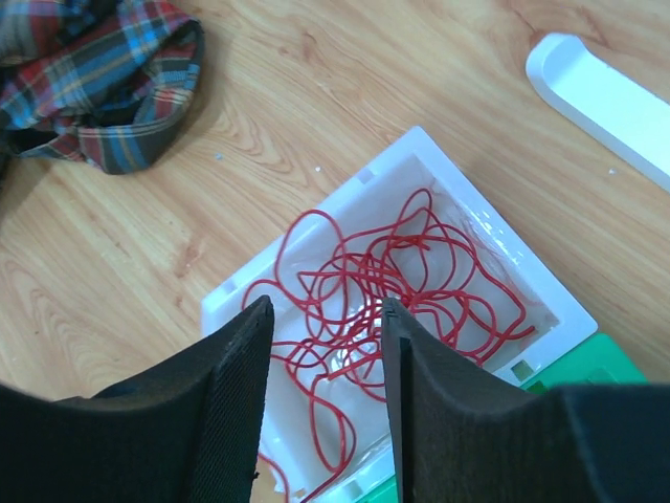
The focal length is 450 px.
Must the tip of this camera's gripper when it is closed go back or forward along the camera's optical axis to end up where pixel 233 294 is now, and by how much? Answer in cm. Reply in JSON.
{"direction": "forward", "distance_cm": 8.1}

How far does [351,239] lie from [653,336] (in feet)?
0.557

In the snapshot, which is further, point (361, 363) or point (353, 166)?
point (353, 166)

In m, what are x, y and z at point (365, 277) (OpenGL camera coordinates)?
(0.019, -0.015, -0.269)

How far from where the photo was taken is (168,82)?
334mm

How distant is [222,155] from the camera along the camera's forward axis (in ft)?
1.123

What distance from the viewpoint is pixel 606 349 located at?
172 mm

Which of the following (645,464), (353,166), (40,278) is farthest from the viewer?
(40,278)

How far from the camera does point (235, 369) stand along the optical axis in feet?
0.303

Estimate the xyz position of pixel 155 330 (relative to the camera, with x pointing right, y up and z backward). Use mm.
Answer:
(-132, -58, -335)

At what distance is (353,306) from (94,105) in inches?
9.51

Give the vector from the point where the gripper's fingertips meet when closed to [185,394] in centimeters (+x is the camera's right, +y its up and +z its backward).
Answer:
(-2.1, -0.3, 8.0)

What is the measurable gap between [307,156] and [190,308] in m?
0.138

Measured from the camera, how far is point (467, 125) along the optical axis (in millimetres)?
286

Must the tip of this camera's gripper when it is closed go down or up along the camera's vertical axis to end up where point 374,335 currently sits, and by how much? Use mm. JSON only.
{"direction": "down", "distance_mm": 32}

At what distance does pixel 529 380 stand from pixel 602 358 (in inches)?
1.13

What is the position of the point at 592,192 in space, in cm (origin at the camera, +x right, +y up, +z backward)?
(14.9, 3.4, -25.5)

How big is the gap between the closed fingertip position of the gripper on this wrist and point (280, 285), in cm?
9.9

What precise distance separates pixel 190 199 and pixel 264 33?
0.142m

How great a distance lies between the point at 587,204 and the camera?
0.255 meters

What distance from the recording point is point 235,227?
0.328 metres

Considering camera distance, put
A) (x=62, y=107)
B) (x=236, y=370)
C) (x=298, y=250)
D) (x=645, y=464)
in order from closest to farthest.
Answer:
(x=645, y=464)
(x=236, y=370)
(x=298, y=250)
(x=62, y=107)

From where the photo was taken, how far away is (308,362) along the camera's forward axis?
0.931 feet

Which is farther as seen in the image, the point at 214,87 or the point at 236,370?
the point at 214,87

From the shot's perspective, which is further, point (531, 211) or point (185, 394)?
point (531, 211)

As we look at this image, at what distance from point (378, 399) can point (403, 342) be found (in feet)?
0.590

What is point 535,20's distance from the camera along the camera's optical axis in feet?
0.927
